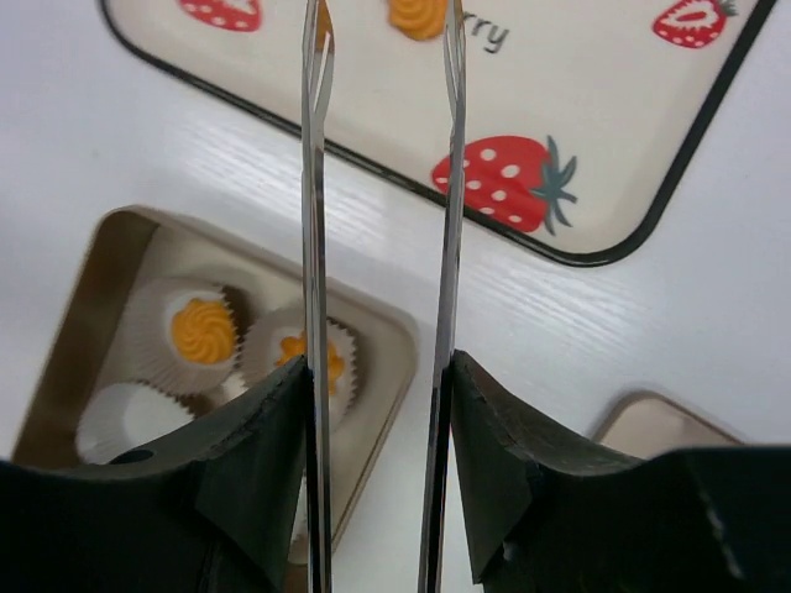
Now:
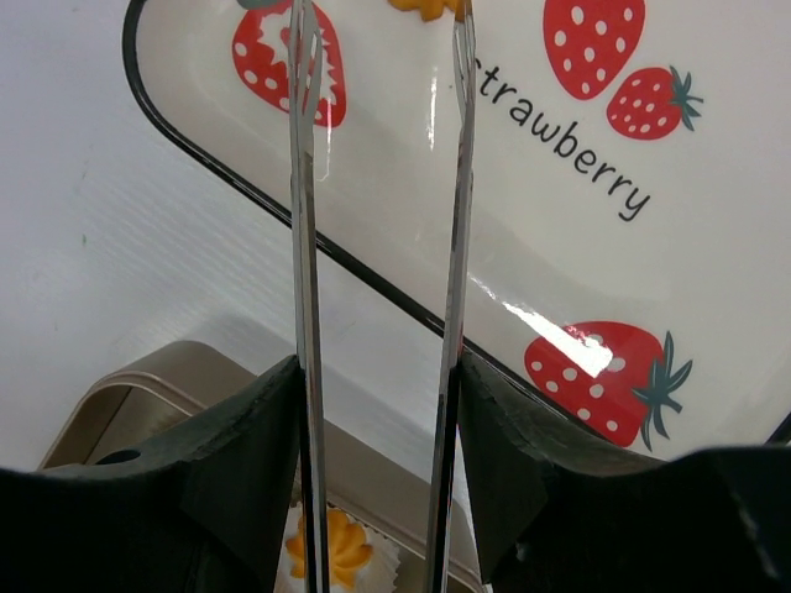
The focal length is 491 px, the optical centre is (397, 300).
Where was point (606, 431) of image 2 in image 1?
[509, 222]
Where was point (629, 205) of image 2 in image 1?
[492, 40]
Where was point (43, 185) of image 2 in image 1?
[67, 114]
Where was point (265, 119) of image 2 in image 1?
[208, 34]
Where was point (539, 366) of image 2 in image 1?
[444, 180]
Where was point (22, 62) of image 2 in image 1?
[43, 30]
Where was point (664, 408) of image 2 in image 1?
[561, 201]
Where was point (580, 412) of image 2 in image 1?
[483, 209]
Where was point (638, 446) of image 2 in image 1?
[541, 234]
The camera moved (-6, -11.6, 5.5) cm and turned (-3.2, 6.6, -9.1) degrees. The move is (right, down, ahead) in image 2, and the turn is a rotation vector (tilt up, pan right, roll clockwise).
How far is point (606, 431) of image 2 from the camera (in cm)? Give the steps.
Match in image 1: (509, 222)
Lens distortion: small
Corrected for the turn = (509, 222) rotated by (3.2, -6.6, 9.1) degrees = (465, 210)
Parallax in y = 210 - 431 = -221 px
Pixels from centre = 210 - 300 = -90 px
Depth = (focal length · move down - pixels from centre · move ahead) / parallax = (491 · (-11.6) - (-90) · 5.5) / (-221) = (-5695.6 - (-495)) / (-221) = -5200.6 / (-221) = 23.5 cm
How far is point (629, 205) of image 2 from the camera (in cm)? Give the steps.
Match in image 1: (492, 40)
Lens distortion: small
Corrected for the turn = (492, 40) rotated by (3.2, -6.6, 9.1) degrees = (479, 24)
Parallax in y = 24 - 205 = -181 px
Pixels from centre = 24 - 300 = -276 px
Depth = (focal length · move down - pixels from centre · move ahead) / parallax = (491 · (-11.6) - (-276) · 5.5) / (-181) = (-5695.6 - (-1518)) / (-181) = -4177.6 / (-181) = 23.1 cm
